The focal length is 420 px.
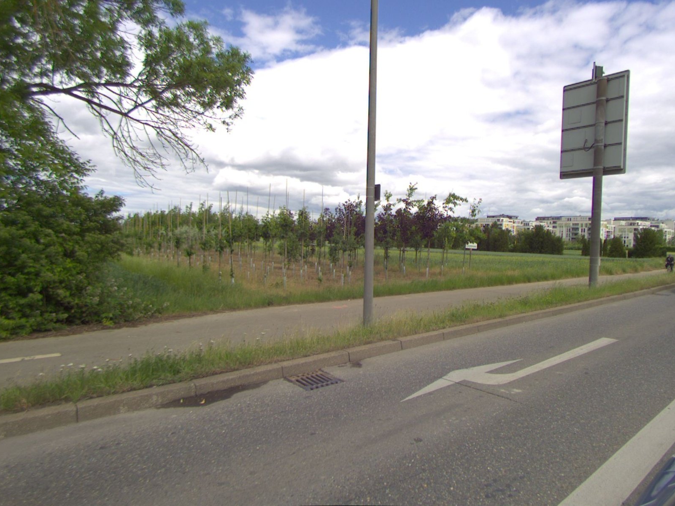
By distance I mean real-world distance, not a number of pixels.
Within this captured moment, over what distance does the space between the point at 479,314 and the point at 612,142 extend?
11.0 meters

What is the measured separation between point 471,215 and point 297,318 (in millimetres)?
18674

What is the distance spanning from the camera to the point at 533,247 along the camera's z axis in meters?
74.0

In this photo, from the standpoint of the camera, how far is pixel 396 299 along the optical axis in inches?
591

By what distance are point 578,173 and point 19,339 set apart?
57.1ft

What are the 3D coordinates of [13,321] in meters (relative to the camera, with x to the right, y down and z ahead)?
(-5.83, 1.18, 7.74)

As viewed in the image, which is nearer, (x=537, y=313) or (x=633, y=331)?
(x=633, y=331)

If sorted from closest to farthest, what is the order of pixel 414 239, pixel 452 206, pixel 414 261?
pixel 452 206 → pixel 414 239 → pixel 414 261

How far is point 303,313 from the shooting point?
11.4 meters

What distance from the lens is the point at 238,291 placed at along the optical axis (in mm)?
13009

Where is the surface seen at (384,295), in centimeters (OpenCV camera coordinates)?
(184, 158, 1614)

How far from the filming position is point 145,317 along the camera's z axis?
406 inches

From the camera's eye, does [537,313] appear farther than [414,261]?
No

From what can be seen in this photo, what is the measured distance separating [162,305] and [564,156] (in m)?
14.9

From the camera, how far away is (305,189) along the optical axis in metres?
21.6

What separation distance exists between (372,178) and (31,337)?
682 cm

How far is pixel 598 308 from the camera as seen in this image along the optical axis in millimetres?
10154

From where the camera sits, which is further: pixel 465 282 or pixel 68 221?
pixel 465 282

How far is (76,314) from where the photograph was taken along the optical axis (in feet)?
29.9

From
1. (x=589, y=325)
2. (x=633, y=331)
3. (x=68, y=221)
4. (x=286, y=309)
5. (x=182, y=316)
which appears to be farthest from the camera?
(x=286, y=309)

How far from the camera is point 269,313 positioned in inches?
452

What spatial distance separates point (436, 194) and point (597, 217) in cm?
1479

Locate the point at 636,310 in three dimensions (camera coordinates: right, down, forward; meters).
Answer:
(7.13, 1.33, 9.78)
